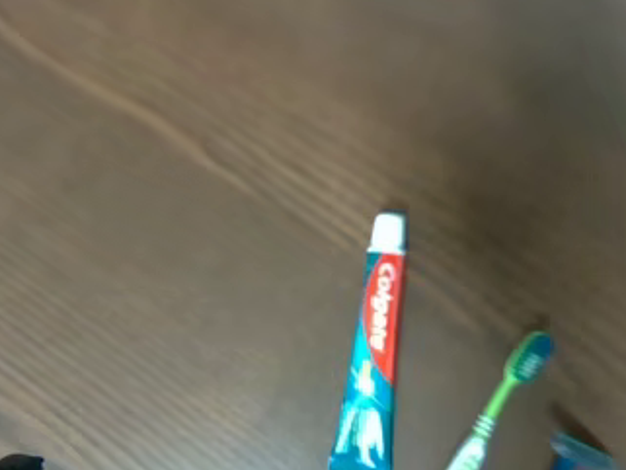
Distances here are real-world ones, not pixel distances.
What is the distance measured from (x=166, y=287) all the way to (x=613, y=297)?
0.853ft

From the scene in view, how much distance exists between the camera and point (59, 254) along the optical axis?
0.385 meters

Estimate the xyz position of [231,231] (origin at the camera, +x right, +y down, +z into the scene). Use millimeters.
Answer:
(-49, -2, 382)

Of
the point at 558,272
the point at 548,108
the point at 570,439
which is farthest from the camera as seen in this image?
the point at 548,108

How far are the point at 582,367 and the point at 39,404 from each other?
12.19 inches

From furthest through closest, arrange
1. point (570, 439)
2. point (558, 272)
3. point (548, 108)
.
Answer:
point (548, 108) → point (558, 272) → point (570, 439)

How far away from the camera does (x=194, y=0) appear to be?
0.423 m

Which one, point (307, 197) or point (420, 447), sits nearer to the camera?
point (420, 447)

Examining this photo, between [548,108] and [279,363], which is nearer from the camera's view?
[279,363]

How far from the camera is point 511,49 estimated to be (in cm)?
40.1

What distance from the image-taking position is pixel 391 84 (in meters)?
0.400

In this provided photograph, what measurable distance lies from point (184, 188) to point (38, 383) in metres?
0.141

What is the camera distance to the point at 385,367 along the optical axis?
1.147ft

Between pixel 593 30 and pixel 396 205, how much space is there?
17.2 cm

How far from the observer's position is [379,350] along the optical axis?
0.351 m

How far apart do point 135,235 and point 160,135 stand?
65mm

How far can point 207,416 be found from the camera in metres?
0.355

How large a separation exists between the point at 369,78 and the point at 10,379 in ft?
0.919

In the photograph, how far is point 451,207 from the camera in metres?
0.377

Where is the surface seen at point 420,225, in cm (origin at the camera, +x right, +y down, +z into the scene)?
(6.4, -0.6, 37.6)

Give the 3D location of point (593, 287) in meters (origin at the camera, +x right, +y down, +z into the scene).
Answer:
(0.163, 0.030, 0.360)

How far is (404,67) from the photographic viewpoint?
15.84 inches
